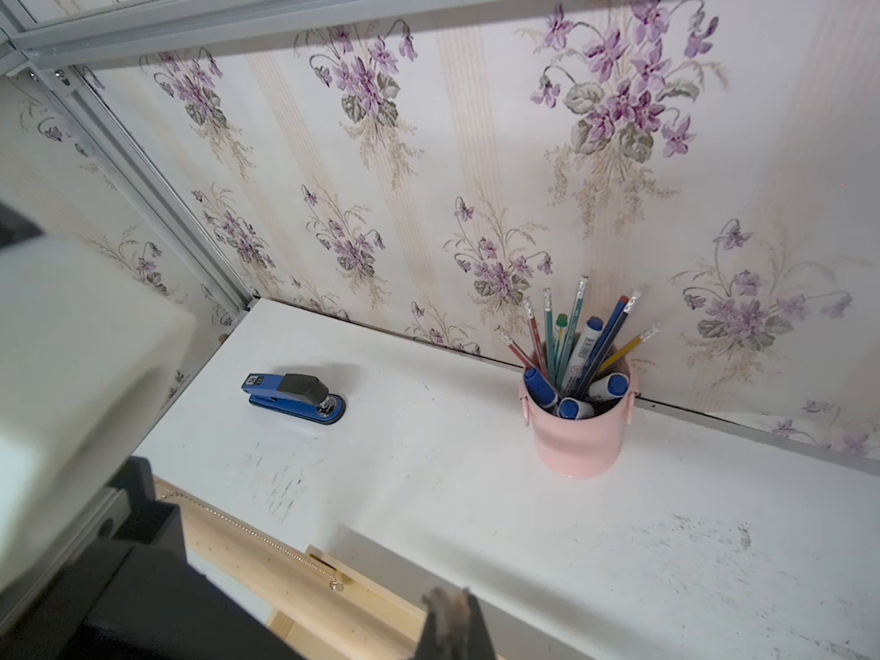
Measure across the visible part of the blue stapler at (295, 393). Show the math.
True size: about 14.8 cm
Endpoints: (245, 380), (345, 407)
Size in the image = sqrt((345 - 245)^2 + (407 - 380)^2) = 104 px
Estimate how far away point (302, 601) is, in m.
0.20
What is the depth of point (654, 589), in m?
0.38
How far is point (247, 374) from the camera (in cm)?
65.5
